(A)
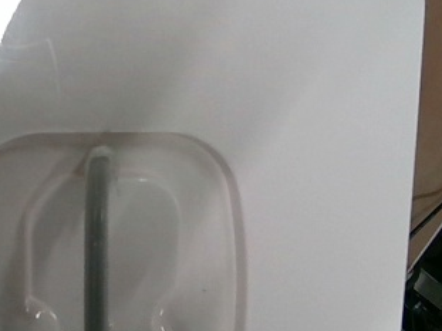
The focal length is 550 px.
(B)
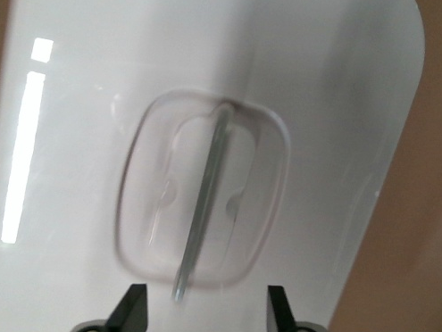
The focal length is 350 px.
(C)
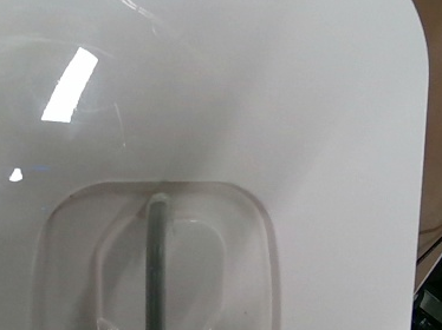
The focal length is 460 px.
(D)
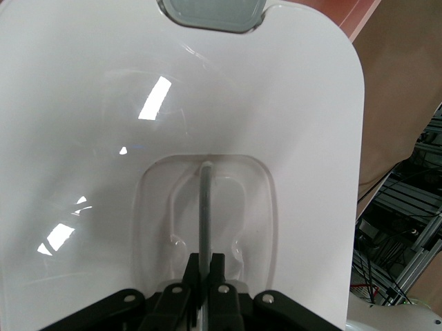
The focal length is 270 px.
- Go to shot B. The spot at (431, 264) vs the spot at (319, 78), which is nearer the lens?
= spot at (319, 78)
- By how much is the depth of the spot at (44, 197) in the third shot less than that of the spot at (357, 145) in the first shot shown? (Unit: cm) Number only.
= 3.9
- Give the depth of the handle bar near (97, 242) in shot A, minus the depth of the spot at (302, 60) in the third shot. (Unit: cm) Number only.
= -3.8
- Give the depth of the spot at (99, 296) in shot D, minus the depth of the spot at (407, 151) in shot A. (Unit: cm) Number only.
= -3.8
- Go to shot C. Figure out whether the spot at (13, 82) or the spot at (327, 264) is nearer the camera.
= spot at (13, 82)
